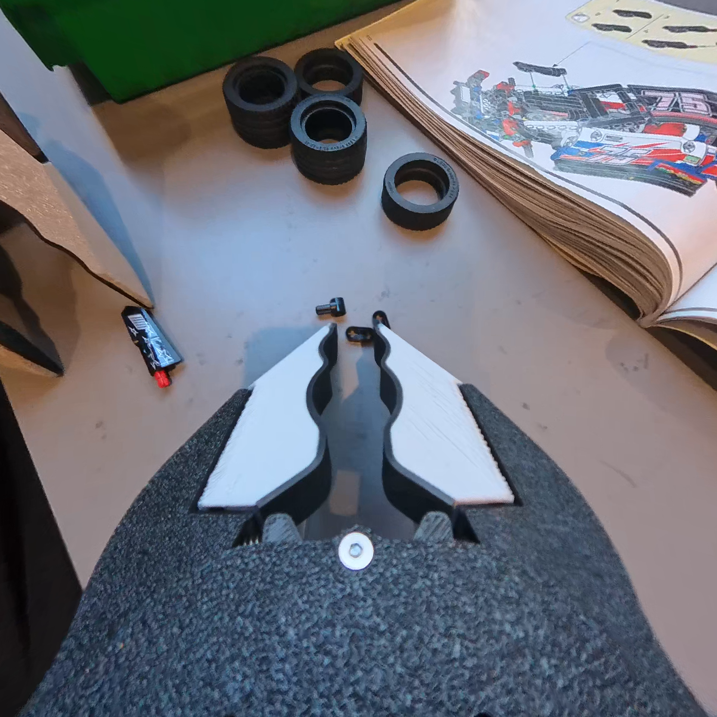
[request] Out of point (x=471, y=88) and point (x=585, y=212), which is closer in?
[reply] point (x=585, y=212)
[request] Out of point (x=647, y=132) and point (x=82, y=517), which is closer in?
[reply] point (x=82, y=517)
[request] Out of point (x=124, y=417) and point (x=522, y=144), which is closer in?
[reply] point (x=124, y=417)
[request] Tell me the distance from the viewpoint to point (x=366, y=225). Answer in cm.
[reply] 17.6
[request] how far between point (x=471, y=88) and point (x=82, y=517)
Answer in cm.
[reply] 31.3
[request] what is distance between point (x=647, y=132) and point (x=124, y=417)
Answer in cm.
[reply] 30.5
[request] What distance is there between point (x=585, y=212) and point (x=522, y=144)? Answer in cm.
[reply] 5.5
